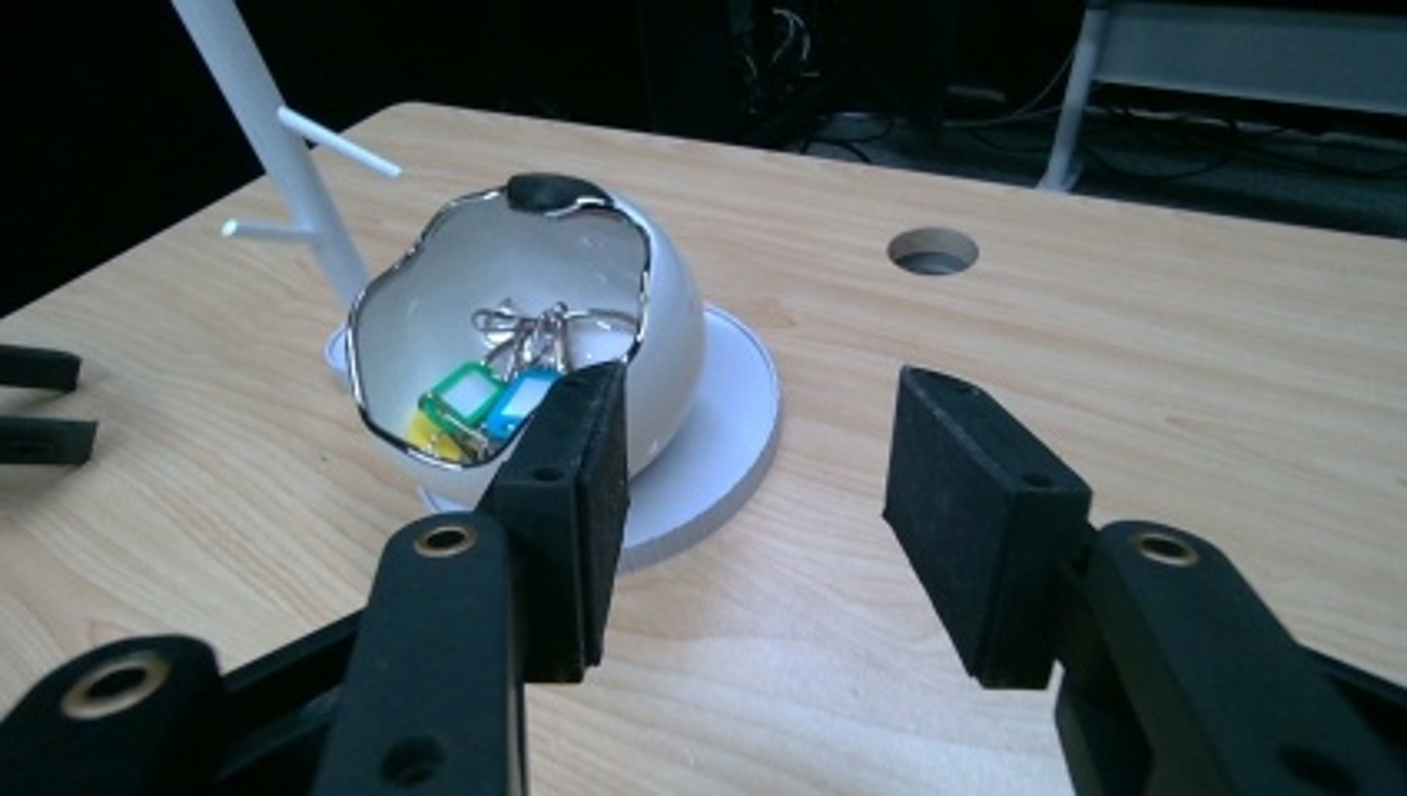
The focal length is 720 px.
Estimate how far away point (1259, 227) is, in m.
0.389
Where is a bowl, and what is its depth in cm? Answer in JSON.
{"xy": [539, 290], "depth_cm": 33.0}
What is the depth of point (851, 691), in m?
0.239
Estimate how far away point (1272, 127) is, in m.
1.722
